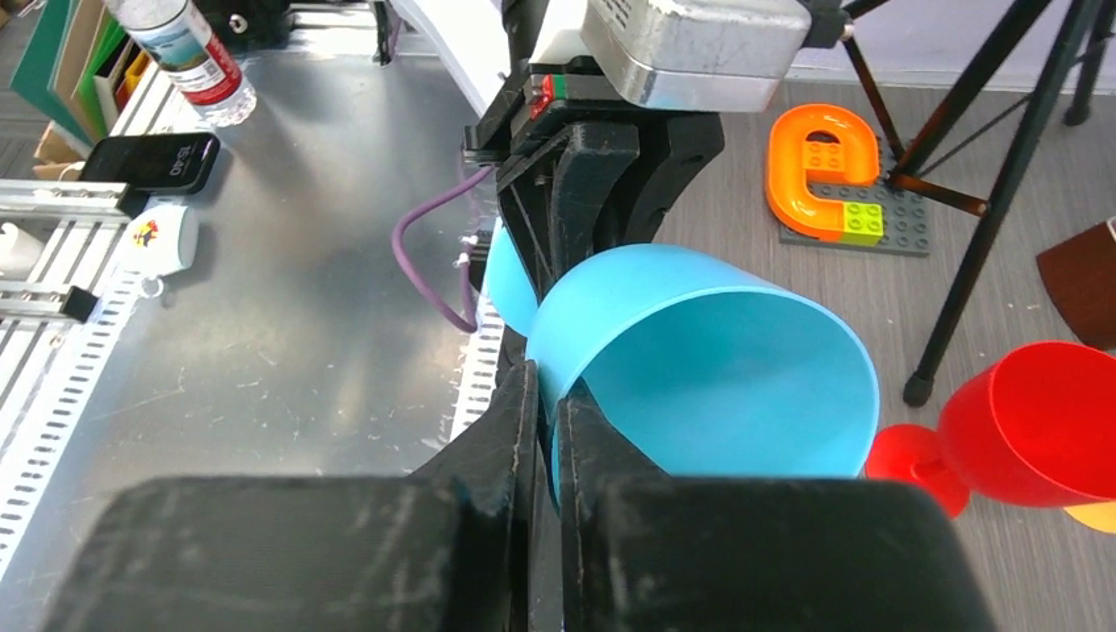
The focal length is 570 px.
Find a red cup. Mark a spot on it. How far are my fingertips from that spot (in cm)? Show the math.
Where the fingertips would meet: at (549, 382), depth ≈ 14.9 cm
Red cup: at (1028, 420), depth ≈ 34.6 cm
Ahead = object depth - fingertip depth = 34.6 - 14.9 = 19.7 cm
Right of the fingertips ≈ 29.0 cm
Down from the fingertips ≈ 4.6 cm
Total distance = √(ahead² + right² + down²) = √(19.7² + 29.0² + 4.6²) = 35.4 cm
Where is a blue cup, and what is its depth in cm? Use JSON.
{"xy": [727, 369], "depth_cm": 16.5}
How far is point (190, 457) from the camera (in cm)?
47.5
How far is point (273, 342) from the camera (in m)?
0.51
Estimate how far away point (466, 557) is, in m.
0.04
